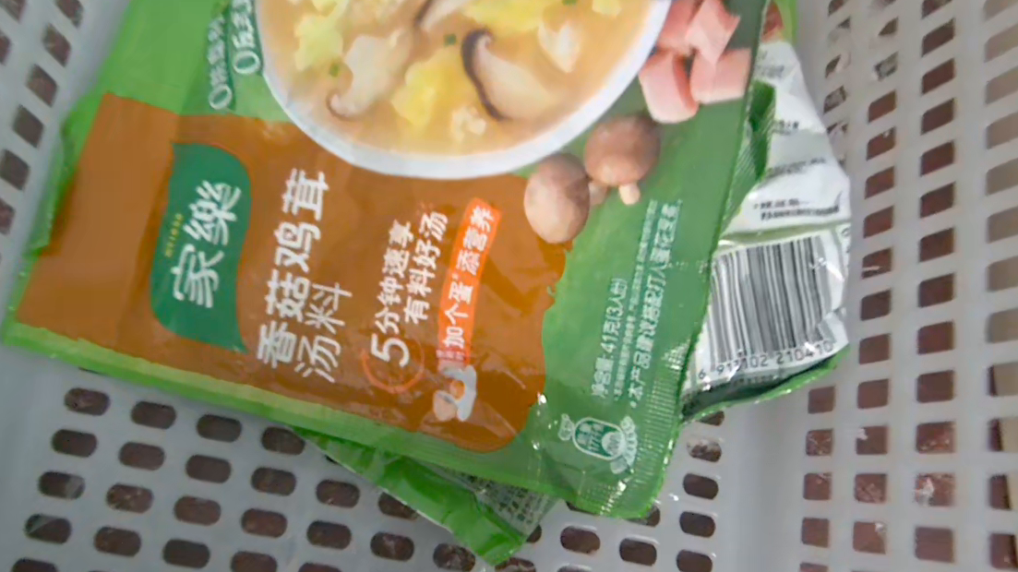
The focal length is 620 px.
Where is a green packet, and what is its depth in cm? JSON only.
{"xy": [393, 175], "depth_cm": 13.7}
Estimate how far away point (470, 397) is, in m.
0.135
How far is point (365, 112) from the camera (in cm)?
14.0
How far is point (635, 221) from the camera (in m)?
0.135
